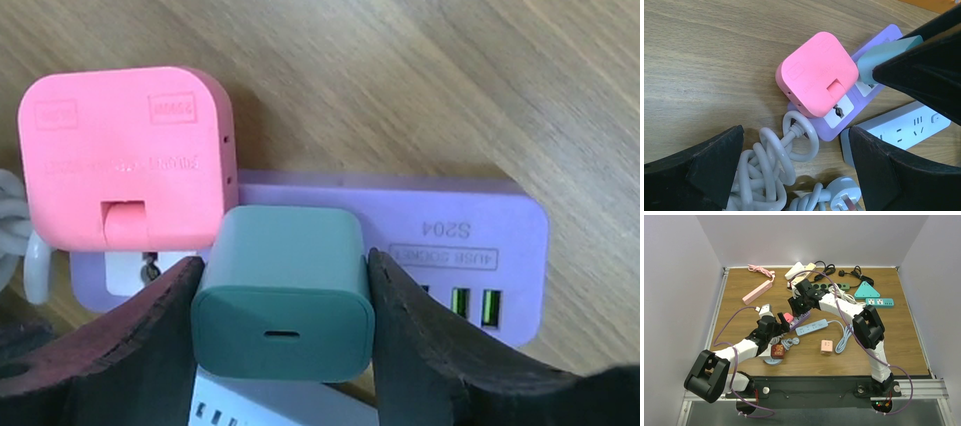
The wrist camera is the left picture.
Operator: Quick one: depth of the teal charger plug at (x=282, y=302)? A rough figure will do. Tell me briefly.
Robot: 0.12 metres, roughly.
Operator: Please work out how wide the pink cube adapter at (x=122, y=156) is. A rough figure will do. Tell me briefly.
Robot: I'd estimate 0.07 metres.
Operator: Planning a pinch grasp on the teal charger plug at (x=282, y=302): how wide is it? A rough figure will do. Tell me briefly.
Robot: Something like 0.04 metres.
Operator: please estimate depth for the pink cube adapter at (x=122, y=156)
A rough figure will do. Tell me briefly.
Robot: About 0.16 metres.
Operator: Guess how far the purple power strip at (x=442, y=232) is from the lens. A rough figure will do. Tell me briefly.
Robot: Roughly 0.17 metres from the viewpoint.
